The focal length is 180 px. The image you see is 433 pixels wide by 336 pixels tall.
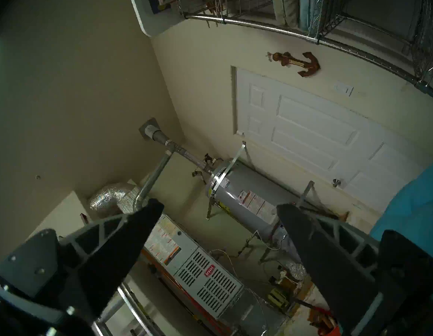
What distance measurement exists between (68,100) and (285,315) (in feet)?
8.995

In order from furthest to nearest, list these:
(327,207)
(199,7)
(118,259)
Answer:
(327,207) → (199,7) → (118,259)

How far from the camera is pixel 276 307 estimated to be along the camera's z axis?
4.782 feet

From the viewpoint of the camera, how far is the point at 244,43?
119.2cm

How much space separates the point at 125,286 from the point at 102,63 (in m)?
2.031

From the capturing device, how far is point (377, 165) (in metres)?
1.169

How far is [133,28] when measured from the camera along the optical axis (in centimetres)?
160.9

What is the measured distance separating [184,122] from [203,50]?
4.559ft

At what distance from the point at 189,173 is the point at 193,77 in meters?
1.465

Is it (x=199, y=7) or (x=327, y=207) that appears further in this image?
(x=327, y=207)

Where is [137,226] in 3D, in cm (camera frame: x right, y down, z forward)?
(-4.0, 3.0, 8.8)

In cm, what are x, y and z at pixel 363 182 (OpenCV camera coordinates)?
(122.8, 13.1, 136.3)

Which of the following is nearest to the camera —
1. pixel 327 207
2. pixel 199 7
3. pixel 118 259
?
pixel 118 259

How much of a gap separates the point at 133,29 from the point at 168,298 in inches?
108.72

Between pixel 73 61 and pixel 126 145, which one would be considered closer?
pixel 73 61

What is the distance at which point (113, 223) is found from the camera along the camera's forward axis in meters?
0.082

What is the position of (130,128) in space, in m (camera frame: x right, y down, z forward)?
(-1.113, -0.511, 2.287)

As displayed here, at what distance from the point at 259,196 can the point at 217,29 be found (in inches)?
62.54

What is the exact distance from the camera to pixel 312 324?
110.3 centimetres

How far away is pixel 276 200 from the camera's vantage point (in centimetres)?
190.4

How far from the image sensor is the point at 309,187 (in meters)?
1.773

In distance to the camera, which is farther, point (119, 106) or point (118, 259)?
point (119, 106)

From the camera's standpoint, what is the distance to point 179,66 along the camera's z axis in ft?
6.128
